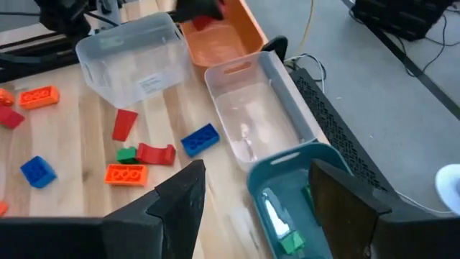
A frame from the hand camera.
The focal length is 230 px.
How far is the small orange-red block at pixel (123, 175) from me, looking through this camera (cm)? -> about 40.1 centimeters
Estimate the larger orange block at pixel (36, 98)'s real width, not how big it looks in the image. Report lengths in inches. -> about 1.6 inches
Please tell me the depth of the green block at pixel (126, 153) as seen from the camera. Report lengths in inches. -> about 16.0 inches
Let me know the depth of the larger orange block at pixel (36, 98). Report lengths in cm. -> about 47.7 centimeters
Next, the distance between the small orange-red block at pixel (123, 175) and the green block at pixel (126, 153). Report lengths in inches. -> about 1.5 inches
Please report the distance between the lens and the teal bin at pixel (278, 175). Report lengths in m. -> about 0.402 meters
